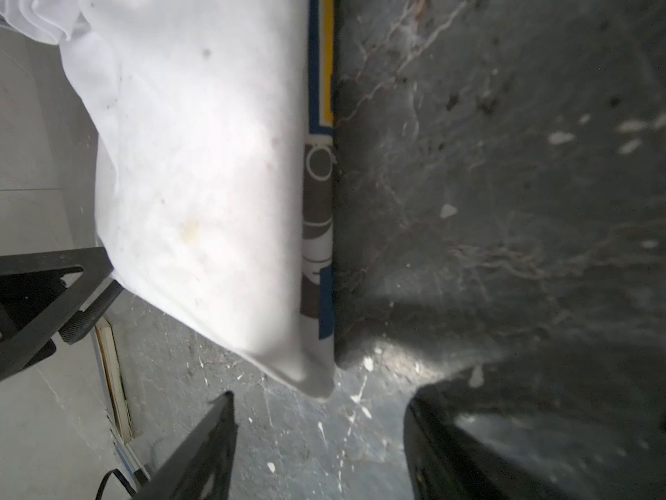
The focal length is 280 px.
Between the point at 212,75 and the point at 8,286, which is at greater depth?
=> The point at 8,286.
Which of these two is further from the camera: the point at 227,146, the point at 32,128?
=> The point at 32,128.
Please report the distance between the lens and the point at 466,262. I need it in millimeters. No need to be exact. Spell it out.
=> Seventy-seven millimetres.
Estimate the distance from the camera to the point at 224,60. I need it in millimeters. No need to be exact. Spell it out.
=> Seventy-seven millimetres.
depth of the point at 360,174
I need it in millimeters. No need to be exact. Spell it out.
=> Ninety-one millimetres.
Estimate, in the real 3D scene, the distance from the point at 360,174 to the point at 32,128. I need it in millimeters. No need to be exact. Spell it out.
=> Seven hundred twelve millimetres.
